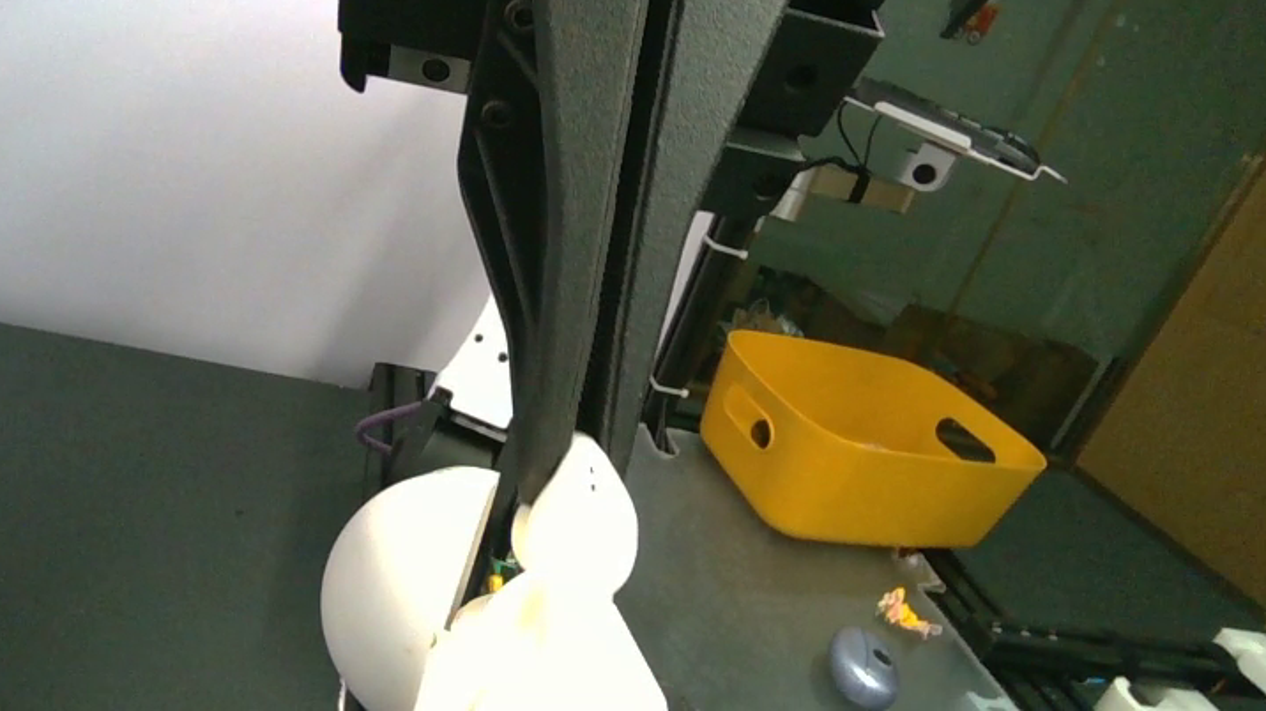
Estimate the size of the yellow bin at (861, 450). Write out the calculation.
True size ≈ 30.4 cm
Opposite edges: (705, 419), (1029, 484)
Apparent size = √((1029 - 705)² + (484 - 419)²) = 330 px
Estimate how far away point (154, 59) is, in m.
0.606
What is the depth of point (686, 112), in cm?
11.3
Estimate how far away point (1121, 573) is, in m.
2.611
